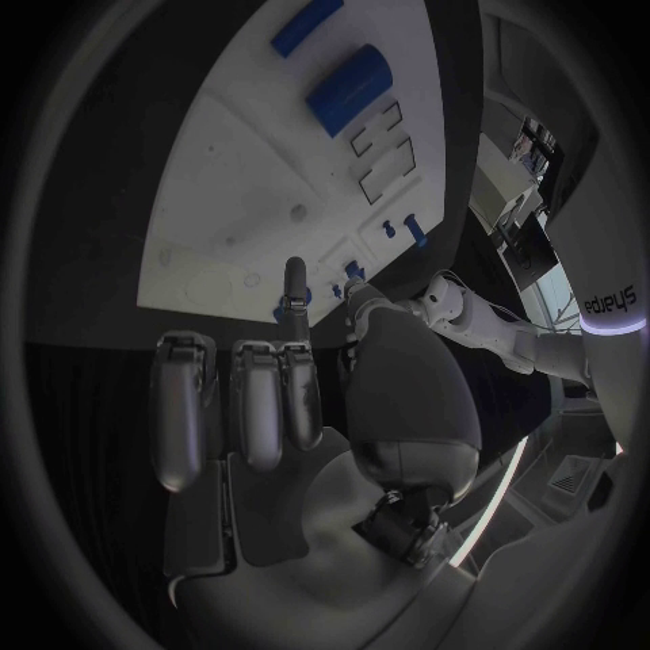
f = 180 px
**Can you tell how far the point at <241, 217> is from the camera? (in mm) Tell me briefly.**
Approximately 148 mm.

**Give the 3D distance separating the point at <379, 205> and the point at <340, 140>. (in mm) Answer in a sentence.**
I get 108 mm.

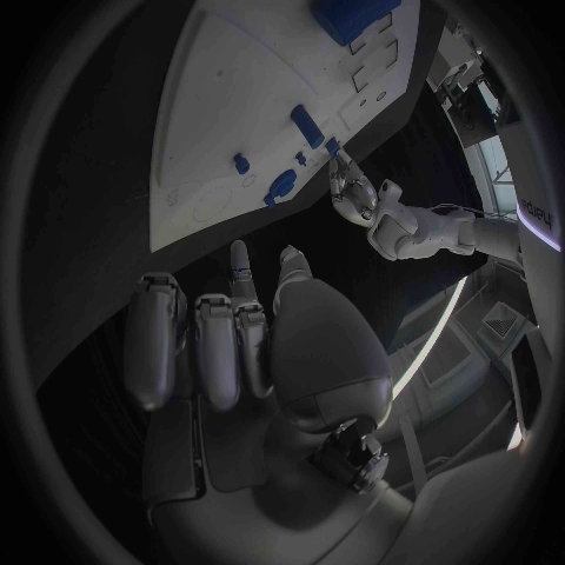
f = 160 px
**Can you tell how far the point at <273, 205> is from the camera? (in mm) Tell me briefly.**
Approximately 318 mm.

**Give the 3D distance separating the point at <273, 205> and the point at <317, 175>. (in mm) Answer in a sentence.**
I get 186 mm.

